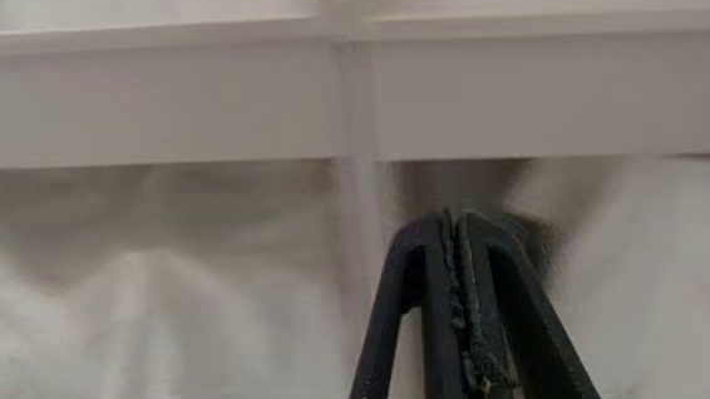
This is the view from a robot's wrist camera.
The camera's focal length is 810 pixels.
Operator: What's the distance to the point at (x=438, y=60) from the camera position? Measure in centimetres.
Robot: It's roughly 51.0 centimetres from the lens.
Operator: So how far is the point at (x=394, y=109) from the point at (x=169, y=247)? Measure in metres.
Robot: Looks like 0.341 metres.
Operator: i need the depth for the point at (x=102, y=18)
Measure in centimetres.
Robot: It's about 54.2 centimetres away.
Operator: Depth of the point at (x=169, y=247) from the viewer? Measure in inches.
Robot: The point at (x=169, y=247) sits about 31.1 inches away.
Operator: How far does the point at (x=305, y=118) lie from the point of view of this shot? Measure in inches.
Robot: Close to 21.7 inches.
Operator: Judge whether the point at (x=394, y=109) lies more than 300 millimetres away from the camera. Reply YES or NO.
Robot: YES.
